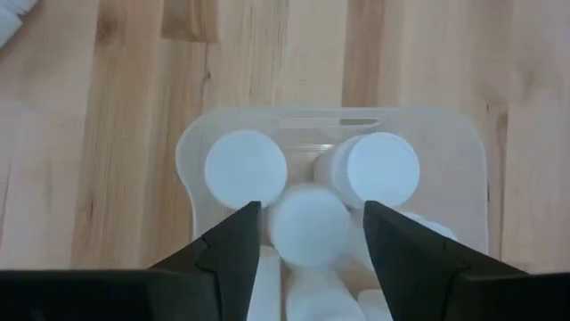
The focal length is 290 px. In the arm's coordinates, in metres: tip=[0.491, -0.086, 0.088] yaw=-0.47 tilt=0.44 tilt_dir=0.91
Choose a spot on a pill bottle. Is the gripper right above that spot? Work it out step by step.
Pill bottle: pixel (310, 226)
Where the gripper would land: (305, 207)
Gap right in the image ≈ 0.002 m
Gap up in the image ≈ -0.009 m
Image right, in the arm's axes = (cos(yaw), sin(yaw)) = (cos(-0.47), sin(-0.47)) = (0.892, -0.453)
Image up, in the arm's axes = (-sin(yaw), cos(yaw)) = (0.453, 0.892)
Move = gap right × image right + gap up × image up = 0.002 × (0.892, -0.453) + (-0.009) × (0.453, 0.892) = (-0.002, -0.009) m
Goal = tip + move = (0.491, -0.086) + (-0.002, -0.009) = (0.489, -0.095) m
Length of the move = √((-0.002)² + (-0.009)²) = 0.009 m
Lined up (within 0.02 m)? 0.009 < 0.02, so yes
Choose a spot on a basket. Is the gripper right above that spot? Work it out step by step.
Basket: pixel (463, 142)
Where the gripper would land: (305, 207)
Gap right in the image ≈ 0.132 m
Gap up in the image ≈ 0.041 m
Image right, in the arm's axes = (cos(yaw), sin(yaw)) = (cos(-0.47), sin(-0.47)) = (0.892, -0.453)
Image up, in the arm's axes = (-sin(yaw), cos(yaw)) = (0.453, 0.892)
Move = gap right × image right + gap up × image up = 0.132 × (0.892, -0.453) + 0.041 × (0.453, 0.892) = (0.136, -0.023) m
Goal = tip + move = (0.491, -0.086) + (0.136, -0.023) = (0.627, -0.109) m
Length of the move = √(0.136² + (-0.023)²) = 0.138 m
Lined up (within 0.02 m)? 0.138 ≥ 0.02, so no
